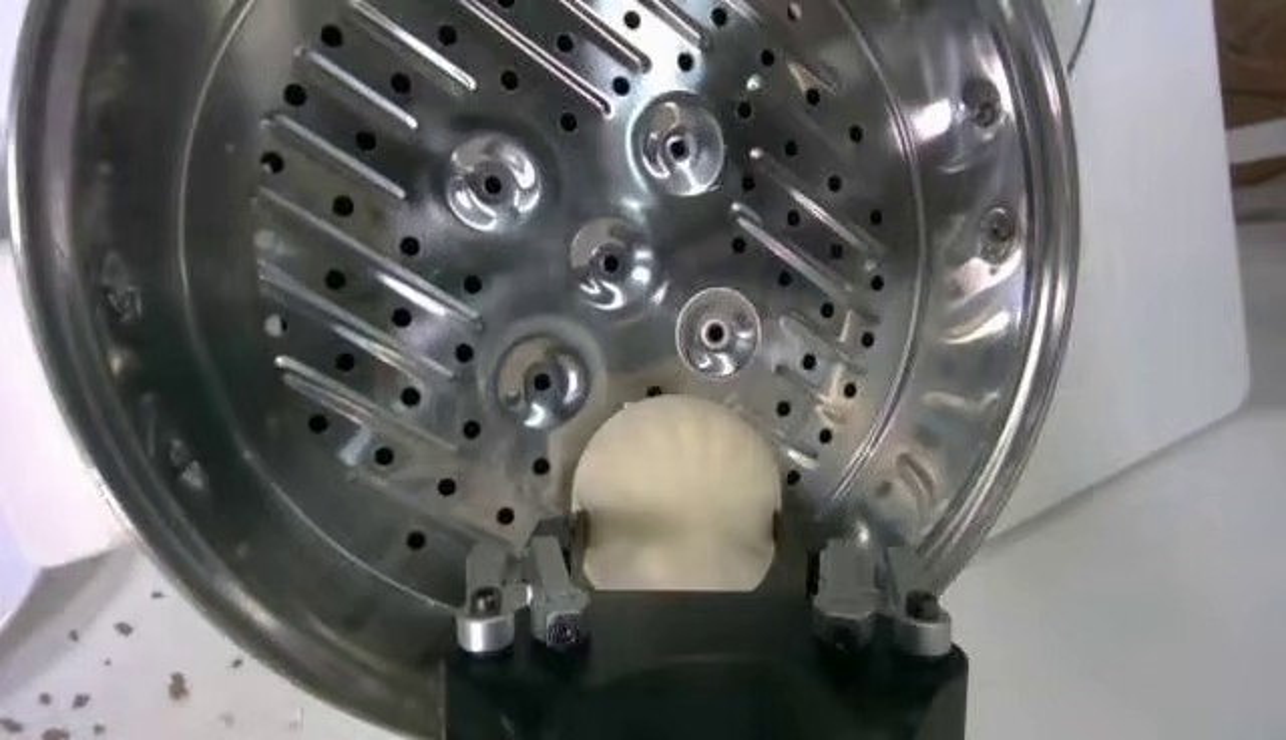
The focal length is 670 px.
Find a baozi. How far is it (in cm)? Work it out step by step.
Pixel: (678, 493)
Endpoints: (573, 492), (780, 492)
Span in the image = 780 - 573 = 207 px
Physical span ≈ 7.3 cm
Depth = focal length × physical span / span in the image = 670 × 7.3 / 207 = 23.6 cm
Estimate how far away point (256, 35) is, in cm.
19.8
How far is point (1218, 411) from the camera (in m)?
0.598
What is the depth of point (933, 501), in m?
0.258
